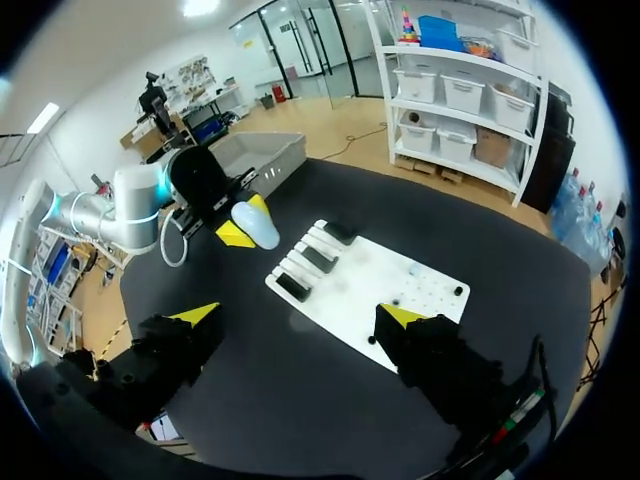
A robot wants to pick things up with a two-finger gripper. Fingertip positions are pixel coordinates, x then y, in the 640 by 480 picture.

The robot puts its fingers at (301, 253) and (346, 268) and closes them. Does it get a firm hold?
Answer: Yes

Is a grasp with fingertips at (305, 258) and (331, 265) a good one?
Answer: No

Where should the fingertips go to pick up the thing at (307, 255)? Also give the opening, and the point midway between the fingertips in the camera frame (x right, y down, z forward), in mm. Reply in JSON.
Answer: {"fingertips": [[313, 273], [327, 253]], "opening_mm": 41, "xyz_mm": [21, 48, 334]}

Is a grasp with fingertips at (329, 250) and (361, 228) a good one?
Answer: Yes

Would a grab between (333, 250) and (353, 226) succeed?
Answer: Yes

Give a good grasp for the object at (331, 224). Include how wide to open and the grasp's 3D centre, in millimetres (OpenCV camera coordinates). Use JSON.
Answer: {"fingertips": [[319, 234], [364, 239]], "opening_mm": 78, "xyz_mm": [57, 5, 355]}

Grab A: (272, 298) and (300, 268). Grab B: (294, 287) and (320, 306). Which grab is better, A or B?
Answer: A

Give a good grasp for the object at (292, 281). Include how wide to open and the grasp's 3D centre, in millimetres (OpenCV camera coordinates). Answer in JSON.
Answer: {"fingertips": [[286, 301], [303, 279]], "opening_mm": 43, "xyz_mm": [-19, 87, 316]}

